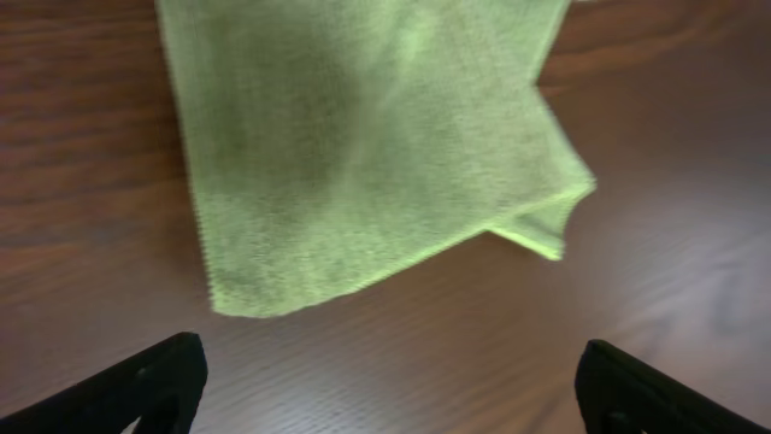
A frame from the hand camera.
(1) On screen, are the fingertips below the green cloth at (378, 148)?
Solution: yes
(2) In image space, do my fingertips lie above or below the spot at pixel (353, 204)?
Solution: below
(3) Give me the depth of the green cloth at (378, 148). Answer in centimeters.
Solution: 21.1
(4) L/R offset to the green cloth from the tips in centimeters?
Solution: left by 0.4
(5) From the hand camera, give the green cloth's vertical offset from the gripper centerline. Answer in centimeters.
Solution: up by 1.3
